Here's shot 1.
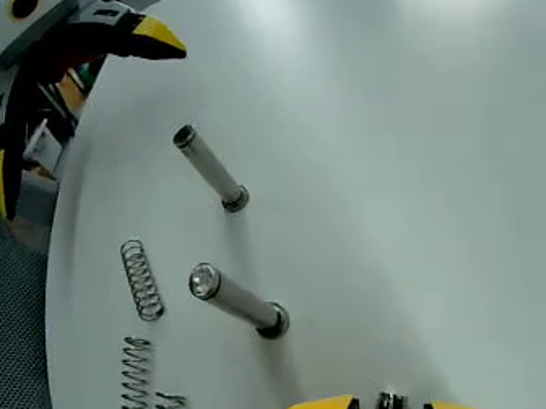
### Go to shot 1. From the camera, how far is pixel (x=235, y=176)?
0.215 metres

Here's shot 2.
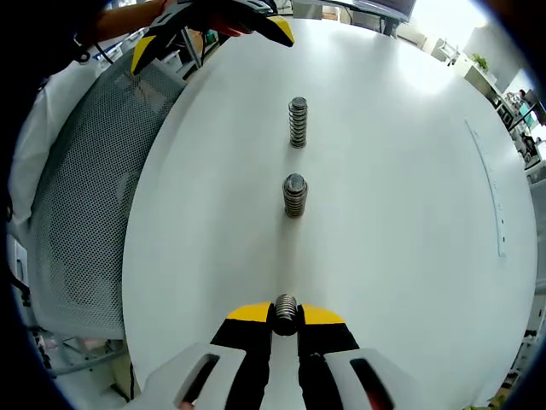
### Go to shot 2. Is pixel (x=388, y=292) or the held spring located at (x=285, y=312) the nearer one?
the held spring located at (x=285, y=312)

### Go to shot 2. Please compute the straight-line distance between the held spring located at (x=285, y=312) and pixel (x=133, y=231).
0.201 metres

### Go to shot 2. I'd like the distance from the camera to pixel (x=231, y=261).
0.155 metres

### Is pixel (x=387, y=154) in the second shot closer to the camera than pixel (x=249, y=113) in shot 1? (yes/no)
yes

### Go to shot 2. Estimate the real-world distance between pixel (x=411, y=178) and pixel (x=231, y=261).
0.211 metres

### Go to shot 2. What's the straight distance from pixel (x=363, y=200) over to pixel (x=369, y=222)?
0.022 metres

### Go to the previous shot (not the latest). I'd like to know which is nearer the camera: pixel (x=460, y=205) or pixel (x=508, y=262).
pixel (x=508, y=262)

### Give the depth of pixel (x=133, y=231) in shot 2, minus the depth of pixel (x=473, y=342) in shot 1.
0.052 metres

